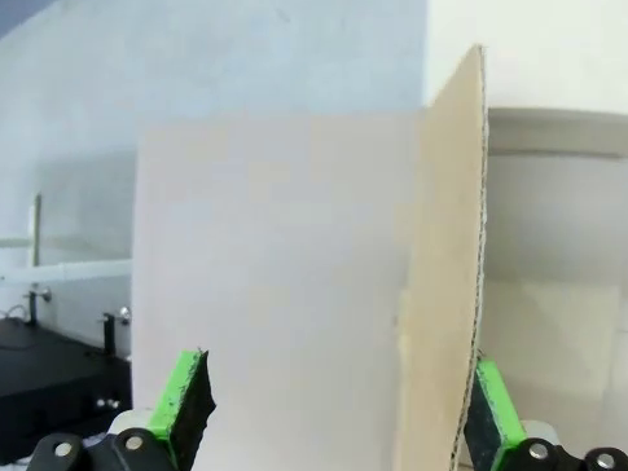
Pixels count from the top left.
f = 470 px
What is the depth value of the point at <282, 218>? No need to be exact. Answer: Approximately 0.4 m.
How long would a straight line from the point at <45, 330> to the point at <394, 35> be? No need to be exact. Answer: Approximately 1.9 m.
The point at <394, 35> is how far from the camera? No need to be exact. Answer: Roughly 1.3 m.
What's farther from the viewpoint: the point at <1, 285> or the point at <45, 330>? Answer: I think the point at <45, 330>.
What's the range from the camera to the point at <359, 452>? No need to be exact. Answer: Estimated at 0.4 m.
